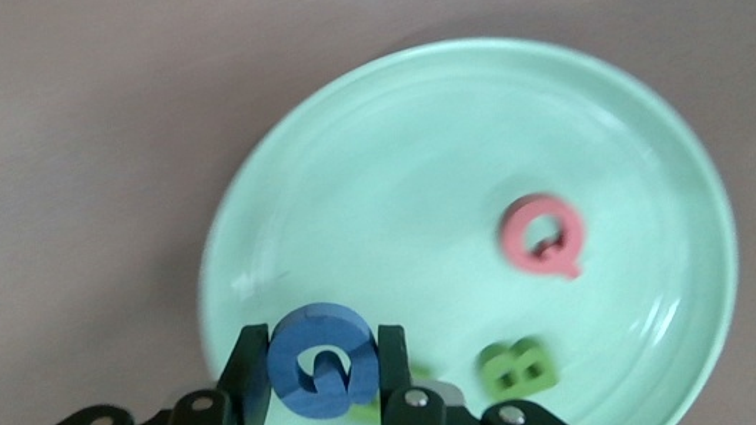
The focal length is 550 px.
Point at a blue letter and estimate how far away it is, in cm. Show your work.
Position in the image: (321, 361)
Edges: (313, 304), (332, 417)
Apparent size = √((332 - 313)² + (417 - 304)²) = 115 px
True size ≈ 3.0 cm
Distance from the camera = focal length · true size / apparent size = 550 · 3.0 / 115 = 14.3 cm
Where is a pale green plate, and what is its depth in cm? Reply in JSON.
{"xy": [371, 180], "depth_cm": 21.6}
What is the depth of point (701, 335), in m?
0.214
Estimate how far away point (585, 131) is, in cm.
20.9
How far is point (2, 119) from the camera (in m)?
0.210
